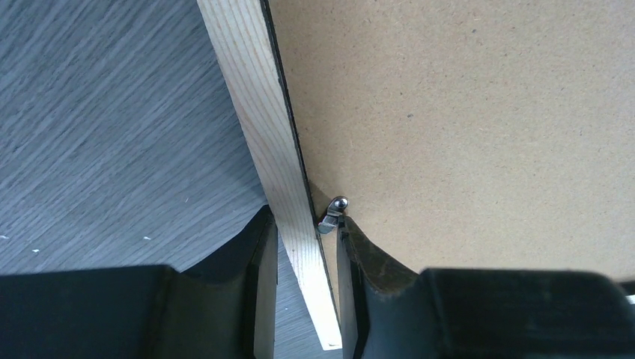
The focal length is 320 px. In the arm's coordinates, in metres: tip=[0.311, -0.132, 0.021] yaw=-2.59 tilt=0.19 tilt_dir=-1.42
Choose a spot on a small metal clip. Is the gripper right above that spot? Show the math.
Small metal clip: pixel (332, 215)
Where the gripper would land: (310, 219)
Offset right in the picture ≈ 0.010 m
Offset up in the picture ≈ 0.005 m
Picture right, in the arm's axes = (cos(yaw), sin(yaw)) = (cos(-2.59), sin(-2.59)) = (-0.852, -0.524)
Picture up, in the arm's axes = (-sin(yaw), cos(yaw)) = (0.524, -0.852)
Move = offset right × picture right + offset up × picture up = 0.010 × (-0.852, -0.524) + 0.005 × (0.524, -0.852) = (-0.006, -0.010) m
New position = tip + move = (0.311, -0.132) + (-0.006, -0.010) = (0.305, -0.142) m
Distance to move = √((-0.006)² + (-0.010)²) = 0.012 m
Lined up (within 0.02 m)? 0.012 < 0.02, so yes
